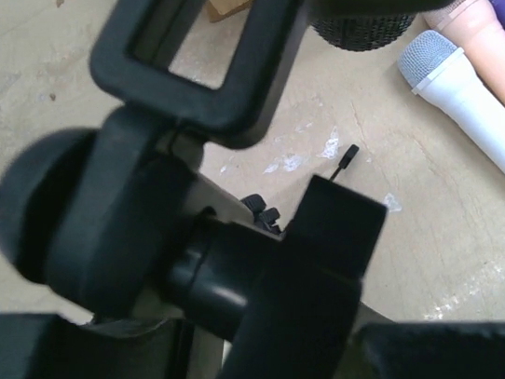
How much farther forward along the tool axis is the white microphone seen at (436, 67) than the fingertips?
a) 4.1 in
b) 7.3 in
b) 7.3 in

To center the gripper on the cardboard box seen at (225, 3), go left or right?
a) right
b) left
b) left

Is the gap between the fingertips and the peach microphone seen at (466, 21) smaller than 17 in?
a) No
b) Yes
b) Yes

Please report the left/right offset of the white microphone seen at (436, 67) from the gripper.
a) 5.2 in left
b) 5.2 in right
b) 5.2 in right

How far does the hand need to go straight ahead to be even with the cardboard box?
a) 16.1 in
b) 3.4 in
c) 7.4 in
c) 7.4 in

